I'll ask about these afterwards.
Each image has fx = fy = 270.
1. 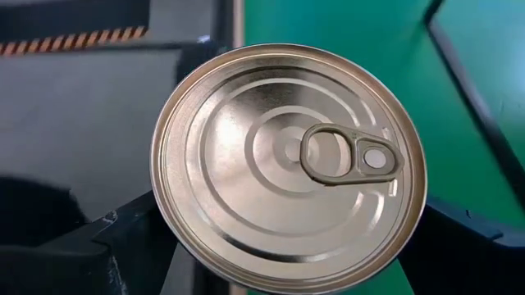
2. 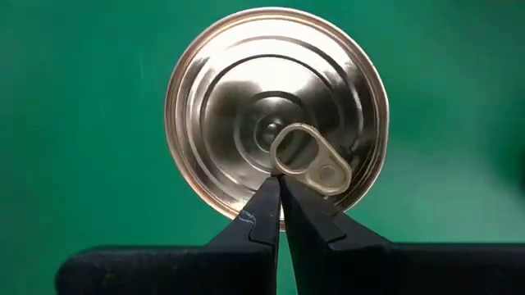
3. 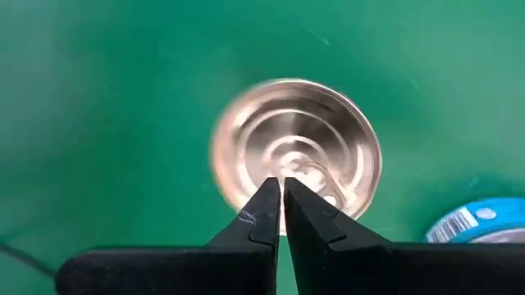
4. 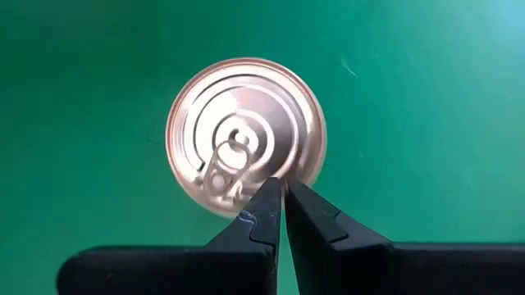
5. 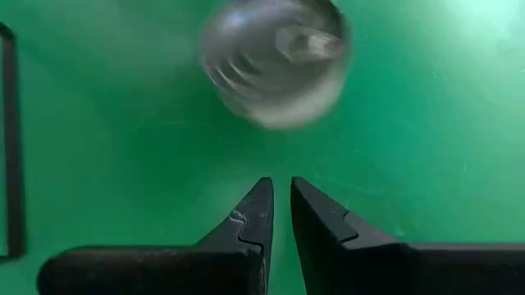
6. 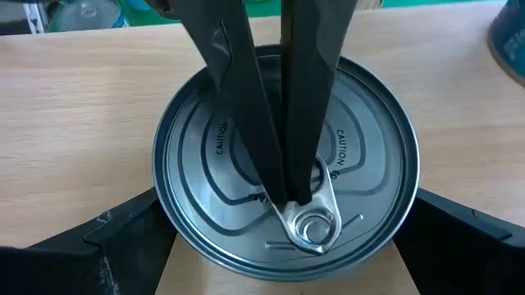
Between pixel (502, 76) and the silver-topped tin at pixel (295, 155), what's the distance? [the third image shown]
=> About 11.8 centimetres, straight-line.
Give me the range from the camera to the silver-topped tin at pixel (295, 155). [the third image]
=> That's 16.0 centimetres.
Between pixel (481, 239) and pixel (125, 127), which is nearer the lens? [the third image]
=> Pixel (481, 239) is closer.
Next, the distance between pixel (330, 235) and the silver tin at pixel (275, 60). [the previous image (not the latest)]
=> Just about 11.5 centimetres.
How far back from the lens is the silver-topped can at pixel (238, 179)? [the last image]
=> Its depth is about 9.0 centimetres.
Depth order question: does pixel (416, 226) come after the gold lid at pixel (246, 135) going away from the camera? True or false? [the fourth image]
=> True.
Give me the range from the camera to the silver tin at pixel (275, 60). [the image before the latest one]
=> It's roughly 15.3 centimetres from the lens.
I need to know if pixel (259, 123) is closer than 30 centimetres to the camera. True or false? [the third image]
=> True.
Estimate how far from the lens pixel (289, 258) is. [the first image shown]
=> Around 7.3 centimetres.
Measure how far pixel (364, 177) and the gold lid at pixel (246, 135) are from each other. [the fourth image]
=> Looks like 8.9 centimetres.
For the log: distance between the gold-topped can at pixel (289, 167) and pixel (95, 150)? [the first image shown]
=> Straight line: 17.4 centimetres.
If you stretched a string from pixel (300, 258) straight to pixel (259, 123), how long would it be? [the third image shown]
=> The distance is about 9.1 centimetres.
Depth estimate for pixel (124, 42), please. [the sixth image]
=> I'd say 15.0 centimetres.
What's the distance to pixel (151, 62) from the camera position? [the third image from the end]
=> I'd estimate 19.0 centimetres.
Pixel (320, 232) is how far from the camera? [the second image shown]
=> Maybe 6.4 centimetres.
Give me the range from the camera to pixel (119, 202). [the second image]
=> Somewhere near 19.6 centimetres.
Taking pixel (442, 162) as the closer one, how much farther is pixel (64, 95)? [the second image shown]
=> Close to 4.2 centimetres.
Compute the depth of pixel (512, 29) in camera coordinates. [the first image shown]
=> Looks like 24.3 centimetres.
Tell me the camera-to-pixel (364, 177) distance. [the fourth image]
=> 18.3 centimetres.
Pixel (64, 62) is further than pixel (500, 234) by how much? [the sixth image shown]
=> That's about 8.5 centimetres.
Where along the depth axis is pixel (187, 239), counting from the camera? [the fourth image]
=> It's 18.6 centimetres away.
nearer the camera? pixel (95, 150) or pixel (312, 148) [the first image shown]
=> That would be pixel (312, 148).
